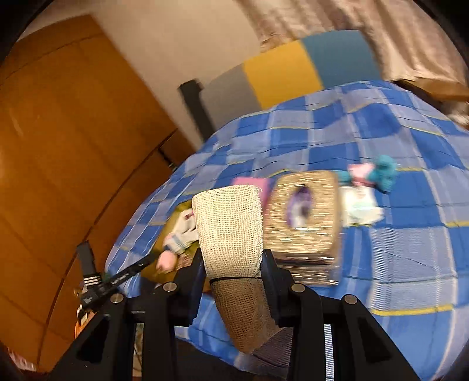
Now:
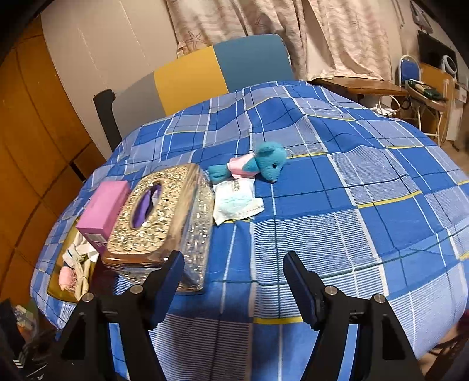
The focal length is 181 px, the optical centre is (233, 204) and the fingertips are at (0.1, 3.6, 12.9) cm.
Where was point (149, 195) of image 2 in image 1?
[295, 196]
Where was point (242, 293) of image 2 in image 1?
[364, 288]
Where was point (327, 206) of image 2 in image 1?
[424, 221]
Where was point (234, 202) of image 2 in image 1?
[360, 208]
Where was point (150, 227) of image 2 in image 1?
[311, 230]
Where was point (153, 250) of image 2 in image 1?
[318, 250]
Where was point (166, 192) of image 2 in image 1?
[317, 198]
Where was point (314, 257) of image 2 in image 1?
[414, 263]
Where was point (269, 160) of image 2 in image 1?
[386, 173]
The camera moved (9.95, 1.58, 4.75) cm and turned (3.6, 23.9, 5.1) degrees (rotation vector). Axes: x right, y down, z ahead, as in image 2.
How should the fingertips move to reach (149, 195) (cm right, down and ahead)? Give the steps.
Match in image 1: (295, 196)
Lens distortion: too large to triangulate
Depth ≈ 23.3 cm
Right of the camera ≈ -11.6 cm
Down from the camera ≈ -1.3 cm
From the fingertips = (right, down, depth) − fingertips = (-11.6, -1.3, 23.3) − (0.1, 3.6, 12.9) = (-11.7, -4.9, 10.4) cm
Between the fingers? no
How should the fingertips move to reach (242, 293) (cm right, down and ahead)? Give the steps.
Match in image 1: (364, 288)
Lens distortion: too large to triangulate
Depth ≈ 19.8 cm
Right of the camera ≈ 1.1 cm
Down from the camera ≈ 10.6 cm
From the fingertips = (right, down, depth) − fingertips = (1.1, 10.6, 19.8) − (0.1, 3.6, 12.9) = (1.0, 7.0, 6.9) cm
Between the fingers? no
